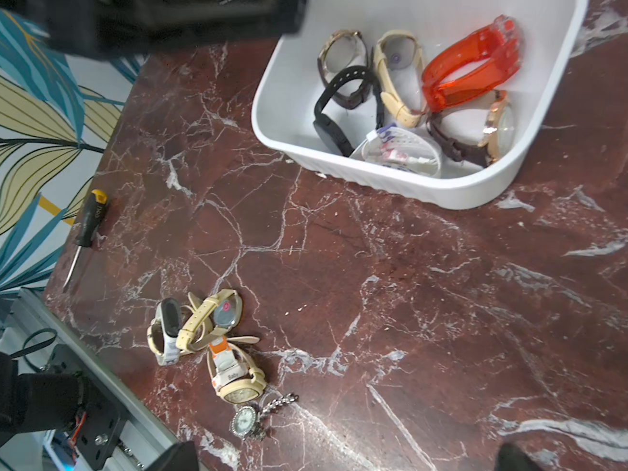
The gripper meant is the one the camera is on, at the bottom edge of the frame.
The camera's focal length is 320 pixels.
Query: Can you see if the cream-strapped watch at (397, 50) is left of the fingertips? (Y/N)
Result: N
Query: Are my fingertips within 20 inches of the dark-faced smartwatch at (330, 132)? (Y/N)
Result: Y
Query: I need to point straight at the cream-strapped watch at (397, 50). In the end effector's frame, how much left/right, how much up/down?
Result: right 5.1 centimetres and up 12.7 centimetres
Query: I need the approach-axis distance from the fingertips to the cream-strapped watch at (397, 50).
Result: approximately 29.2 centimetres
